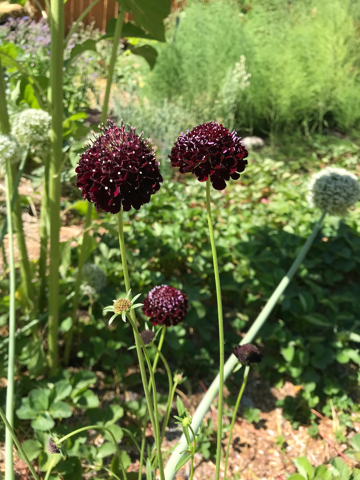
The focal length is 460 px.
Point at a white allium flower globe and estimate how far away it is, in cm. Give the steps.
Location: (32, 129)
Opposite edges: (26, 110), (40, 151)
Apparent span = √((40 − 26)² + (151 − 110)²) = 43 px
True span ≈ 6.0 cm
Depth = focal length × true span / apparent span = 460 × 6.0 / 43 = 64.2 cm
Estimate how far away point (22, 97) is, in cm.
74.4
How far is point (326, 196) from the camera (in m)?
0.823
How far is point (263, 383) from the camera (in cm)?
85.5
